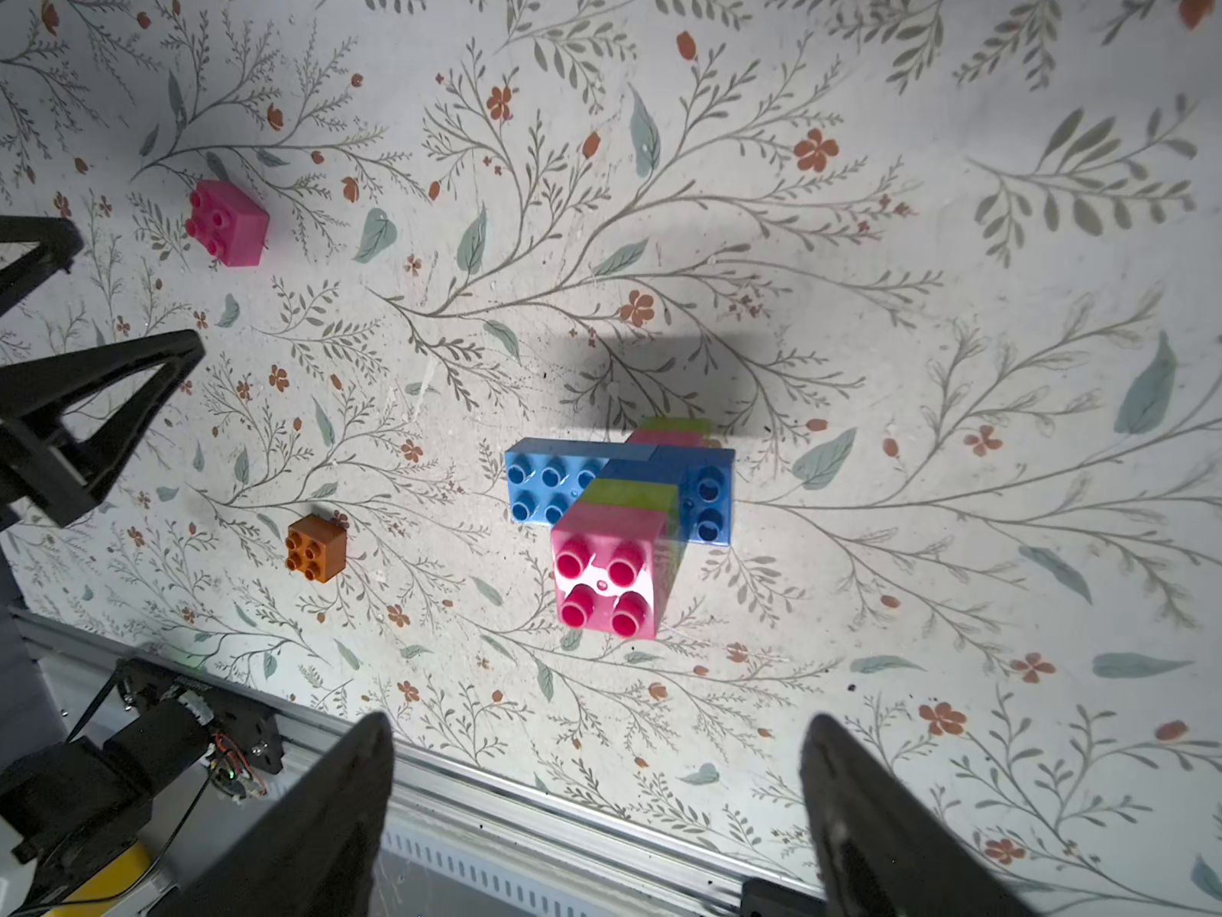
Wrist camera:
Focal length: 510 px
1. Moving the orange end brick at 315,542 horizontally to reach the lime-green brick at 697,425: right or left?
Right
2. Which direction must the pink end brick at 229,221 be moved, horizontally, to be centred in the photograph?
Right
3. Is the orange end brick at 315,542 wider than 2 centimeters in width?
Yes
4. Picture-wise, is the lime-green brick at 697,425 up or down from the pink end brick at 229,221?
Down
